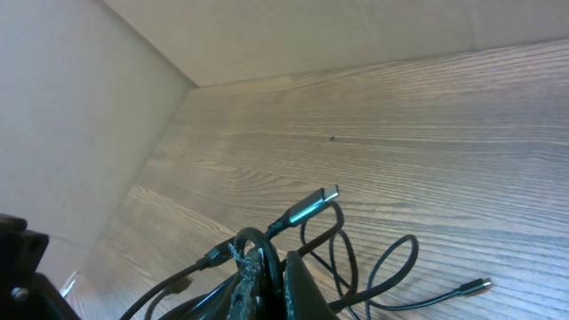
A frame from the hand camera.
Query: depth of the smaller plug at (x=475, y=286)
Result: Estimated at 293mm.
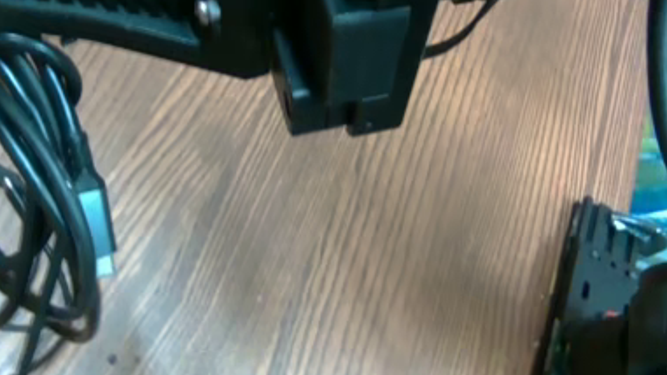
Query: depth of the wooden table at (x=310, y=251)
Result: Estimated at 439mm.
